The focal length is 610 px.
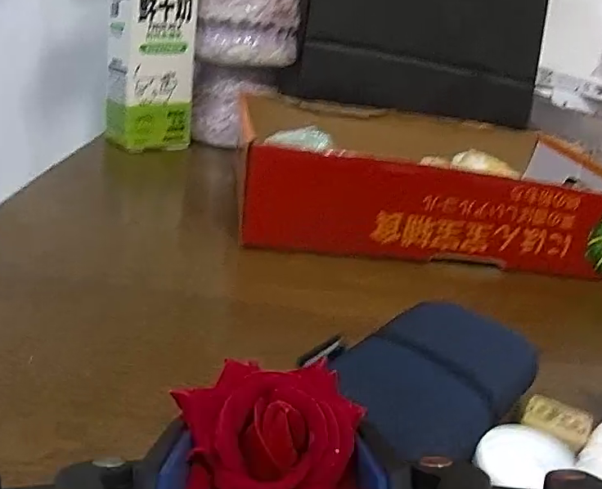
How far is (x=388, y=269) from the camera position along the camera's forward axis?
397 mm

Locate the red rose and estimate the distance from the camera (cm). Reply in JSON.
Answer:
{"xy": [274, 461], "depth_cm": 12.8}

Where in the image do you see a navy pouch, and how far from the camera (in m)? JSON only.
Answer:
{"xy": [433, 388], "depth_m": 0.225}

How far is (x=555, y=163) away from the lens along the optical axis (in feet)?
1.915

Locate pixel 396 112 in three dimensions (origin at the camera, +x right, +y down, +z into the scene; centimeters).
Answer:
(9.5, -13.2, 59.6)

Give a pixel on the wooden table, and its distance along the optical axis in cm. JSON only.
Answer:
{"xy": [16, 314], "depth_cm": 28.5}

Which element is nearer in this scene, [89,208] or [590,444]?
[590,444]

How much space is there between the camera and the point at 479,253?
415 millimetres

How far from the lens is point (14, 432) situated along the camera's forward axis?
20.6cm

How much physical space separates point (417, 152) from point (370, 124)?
58mm

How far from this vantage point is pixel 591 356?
0.324 meters

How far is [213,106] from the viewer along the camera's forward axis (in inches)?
25.13

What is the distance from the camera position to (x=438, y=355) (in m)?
0.244

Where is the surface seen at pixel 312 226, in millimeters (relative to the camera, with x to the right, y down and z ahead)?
(7, -11, 395)

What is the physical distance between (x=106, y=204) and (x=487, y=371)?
0.314 m

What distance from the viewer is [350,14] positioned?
60.2 cm

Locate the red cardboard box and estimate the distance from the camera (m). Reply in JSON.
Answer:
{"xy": [442, 224], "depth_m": 0.403}

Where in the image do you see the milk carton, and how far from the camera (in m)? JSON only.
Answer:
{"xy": [151, 40], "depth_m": 0.566}

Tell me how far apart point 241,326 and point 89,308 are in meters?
0.080

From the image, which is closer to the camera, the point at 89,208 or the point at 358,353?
the point at 358,353

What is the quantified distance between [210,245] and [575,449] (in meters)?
0.257

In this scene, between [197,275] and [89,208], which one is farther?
[89,208]
